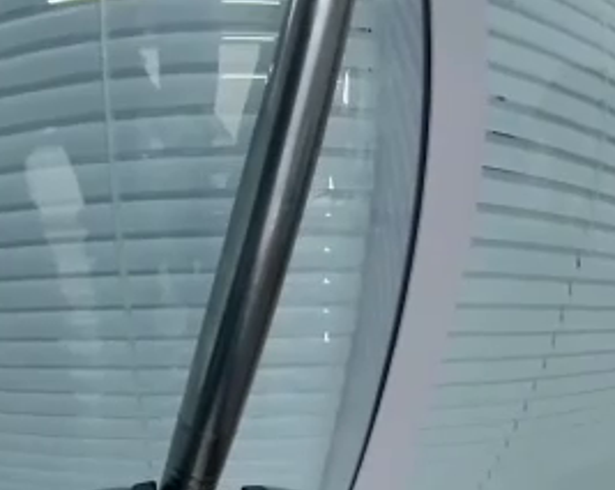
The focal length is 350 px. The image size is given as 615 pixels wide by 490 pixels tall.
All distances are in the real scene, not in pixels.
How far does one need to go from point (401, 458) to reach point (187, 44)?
328 mm

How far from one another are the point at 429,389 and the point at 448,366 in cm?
2.1

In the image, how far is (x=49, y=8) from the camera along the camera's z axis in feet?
0.472

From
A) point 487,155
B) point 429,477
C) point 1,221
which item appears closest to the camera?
point 1,221

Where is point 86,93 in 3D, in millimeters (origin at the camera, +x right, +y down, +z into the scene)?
(-112, -89, 160)

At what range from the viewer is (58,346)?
184 millimetres

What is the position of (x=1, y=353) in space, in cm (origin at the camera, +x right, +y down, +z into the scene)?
(-20.9, 7.0, 17.0)

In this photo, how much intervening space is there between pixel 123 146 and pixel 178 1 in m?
0.085

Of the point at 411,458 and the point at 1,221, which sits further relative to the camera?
the point at 411,458

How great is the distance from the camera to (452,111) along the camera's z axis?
0.669 ft

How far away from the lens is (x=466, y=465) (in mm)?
290

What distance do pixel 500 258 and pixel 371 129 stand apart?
0.121 m

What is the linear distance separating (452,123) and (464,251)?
0.250 ft

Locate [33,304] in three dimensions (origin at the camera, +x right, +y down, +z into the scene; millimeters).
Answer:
(-172, 33, 173)

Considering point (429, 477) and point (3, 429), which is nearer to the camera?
point (3, 429)

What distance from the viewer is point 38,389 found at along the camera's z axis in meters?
0.184

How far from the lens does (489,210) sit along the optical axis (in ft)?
0.733

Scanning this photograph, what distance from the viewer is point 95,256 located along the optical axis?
18.2 cm

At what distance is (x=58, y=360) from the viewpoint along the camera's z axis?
0.609 ft

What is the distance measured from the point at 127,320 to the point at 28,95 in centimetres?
15.0

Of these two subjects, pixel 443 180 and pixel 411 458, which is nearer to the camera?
pixel 443 180

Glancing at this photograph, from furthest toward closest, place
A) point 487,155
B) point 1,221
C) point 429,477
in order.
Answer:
point 429,477 → point 487,155 → point 1,221

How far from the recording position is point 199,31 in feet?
0.564
